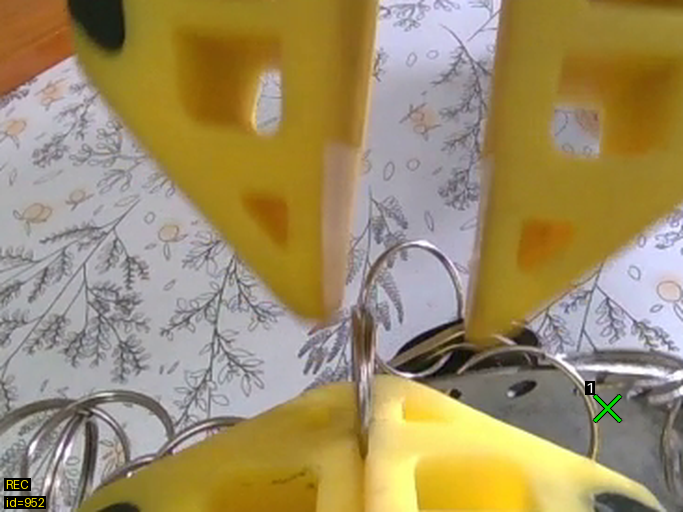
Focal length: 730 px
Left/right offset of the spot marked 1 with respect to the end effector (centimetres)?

Right by 7.1 cm.

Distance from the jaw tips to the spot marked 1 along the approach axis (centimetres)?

8.5 cm.

